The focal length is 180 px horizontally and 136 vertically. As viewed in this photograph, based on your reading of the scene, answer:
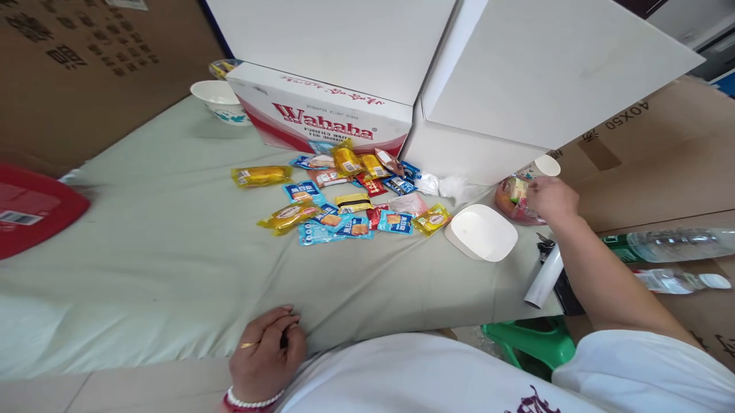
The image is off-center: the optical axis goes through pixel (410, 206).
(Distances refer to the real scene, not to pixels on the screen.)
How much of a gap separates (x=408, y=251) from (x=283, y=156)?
1.447ft

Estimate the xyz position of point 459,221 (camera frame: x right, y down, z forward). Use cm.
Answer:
(13.9, 5.6, 51.0)

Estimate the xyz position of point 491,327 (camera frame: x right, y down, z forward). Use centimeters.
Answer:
(37.0, 72.6, 82.6)

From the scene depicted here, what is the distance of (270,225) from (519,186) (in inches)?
25.88

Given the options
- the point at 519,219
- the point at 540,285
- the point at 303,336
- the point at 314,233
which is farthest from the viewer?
the point at 519,219

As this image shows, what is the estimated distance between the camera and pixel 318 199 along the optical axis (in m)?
0.424

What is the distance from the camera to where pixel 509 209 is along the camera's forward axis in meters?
0.555

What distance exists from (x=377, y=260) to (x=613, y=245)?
577 mm

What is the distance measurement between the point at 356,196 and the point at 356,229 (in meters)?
0.105

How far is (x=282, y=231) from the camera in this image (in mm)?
351

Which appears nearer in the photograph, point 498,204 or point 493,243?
point 493,243

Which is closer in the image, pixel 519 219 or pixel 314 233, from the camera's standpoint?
pixel 314 233

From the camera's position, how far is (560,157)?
67.9cm

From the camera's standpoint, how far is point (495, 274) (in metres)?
0.453

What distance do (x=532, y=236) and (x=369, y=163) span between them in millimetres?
568

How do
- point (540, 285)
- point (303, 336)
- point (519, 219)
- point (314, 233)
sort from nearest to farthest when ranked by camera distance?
1. point (303, 336)
2. point (314, 233)
3. point (540, 285)
4. point (519, 219)

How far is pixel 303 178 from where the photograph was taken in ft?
1.451

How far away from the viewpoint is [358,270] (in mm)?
366

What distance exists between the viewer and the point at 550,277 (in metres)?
0.454

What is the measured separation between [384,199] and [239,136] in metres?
0.421

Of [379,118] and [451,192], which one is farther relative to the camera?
[451,192]

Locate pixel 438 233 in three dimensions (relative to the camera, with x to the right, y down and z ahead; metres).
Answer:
(0.073, 0.091, 0.459)

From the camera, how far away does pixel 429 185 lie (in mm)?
522
